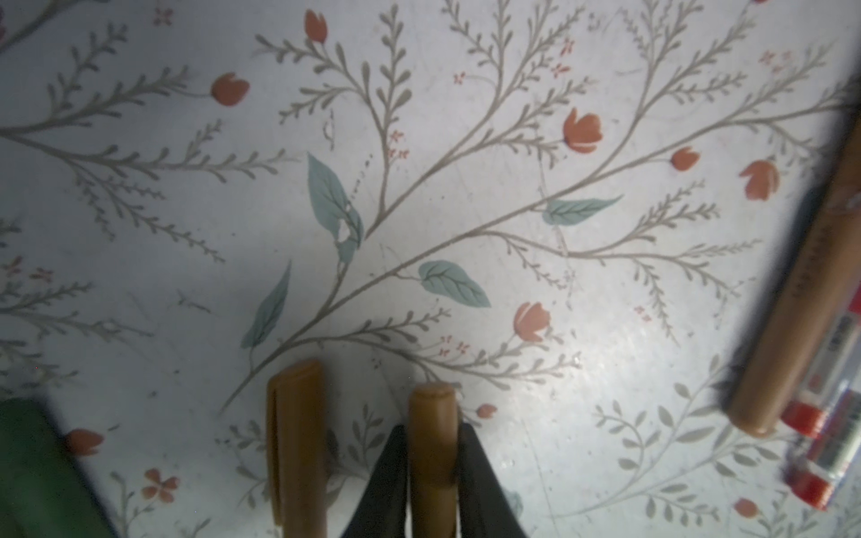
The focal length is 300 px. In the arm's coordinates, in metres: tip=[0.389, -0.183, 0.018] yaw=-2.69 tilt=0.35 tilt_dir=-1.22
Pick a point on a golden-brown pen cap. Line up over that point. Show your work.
Golden-brown pen cap: at (431, 447)
Spot straight below the gripper: (430, 439)
Error right in the picture ~ 0.000 m
Error up in the picture ~ 0.009 m (measured in the arm's xy plane; from this camera angle, the point appears below the landing spot)
Picture right, in the arm's axes = (cos(yaw), sin(yaw)) = (cos(-2.69), sin(-2.69)) = (-0.900, -0.436)
Picture up, in the arm's axes = (-sin(yaw), cos(yaw)) = (0.436, -0.900)
Move = error right * picture right + error up * picture up = 0.000 * (-0.900, -0.436) + 0.009 * (0.436, -0.900) = (0.004, -0.008) m
New position = tip + move = (0.389, -0.183) + (0.004, -0.008) = (0.393, -0.191) m
Distance to move = sqrt(0.004**2 + (-0.008)**2) = 0.009 m
Lined up to begin with (within 0.02 m)? 0.009 < 0.02, so yes
